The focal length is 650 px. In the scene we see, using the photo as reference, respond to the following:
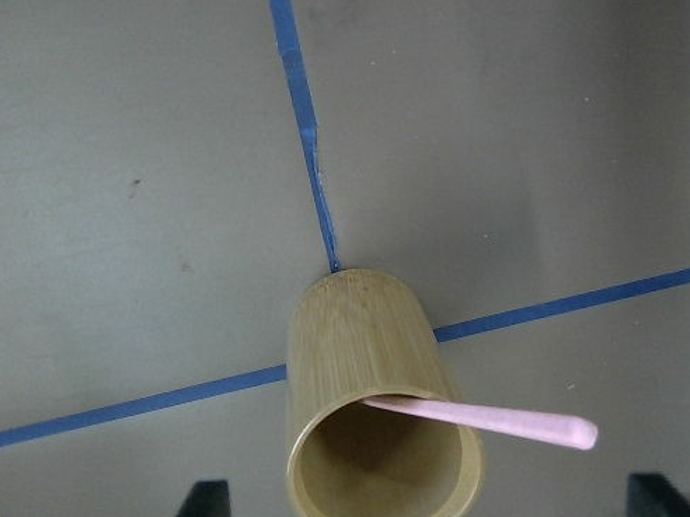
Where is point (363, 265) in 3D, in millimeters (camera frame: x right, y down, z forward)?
(11, 4, 366)

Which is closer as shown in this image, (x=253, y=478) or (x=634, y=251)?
(x=634, y=251)

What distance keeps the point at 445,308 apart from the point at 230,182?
0.468ft

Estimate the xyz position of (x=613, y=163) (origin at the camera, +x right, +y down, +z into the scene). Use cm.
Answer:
(15.0, -5.3, 35.5)

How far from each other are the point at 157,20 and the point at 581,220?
0.249 meters

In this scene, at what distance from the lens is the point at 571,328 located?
1.284ft

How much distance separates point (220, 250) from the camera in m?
0.357

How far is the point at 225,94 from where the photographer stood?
0.327 meters

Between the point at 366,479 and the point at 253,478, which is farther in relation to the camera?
the point at 253,478

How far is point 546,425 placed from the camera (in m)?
0.175

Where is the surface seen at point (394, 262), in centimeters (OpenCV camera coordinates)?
(2.8, 0.2, 36.7)

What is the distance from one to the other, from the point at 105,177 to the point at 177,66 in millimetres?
68

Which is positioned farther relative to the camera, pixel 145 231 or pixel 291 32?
pixel 145 231

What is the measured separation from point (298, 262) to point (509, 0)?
0.579 feet

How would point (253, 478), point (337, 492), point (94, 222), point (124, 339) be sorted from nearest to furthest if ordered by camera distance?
point (337, 492) < point (94, 222) < point (124, 339) < point (253, 478)

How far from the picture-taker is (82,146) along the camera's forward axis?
1.089 feet

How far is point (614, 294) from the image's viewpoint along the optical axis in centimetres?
38.5

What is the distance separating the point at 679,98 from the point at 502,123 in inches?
3.93

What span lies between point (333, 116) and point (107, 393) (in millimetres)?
205

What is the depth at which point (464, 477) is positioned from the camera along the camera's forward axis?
0.280 m

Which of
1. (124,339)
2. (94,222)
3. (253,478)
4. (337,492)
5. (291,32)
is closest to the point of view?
(337,492)

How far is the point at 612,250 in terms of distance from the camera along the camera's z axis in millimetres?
374

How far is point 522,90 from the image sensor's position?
0.337 m
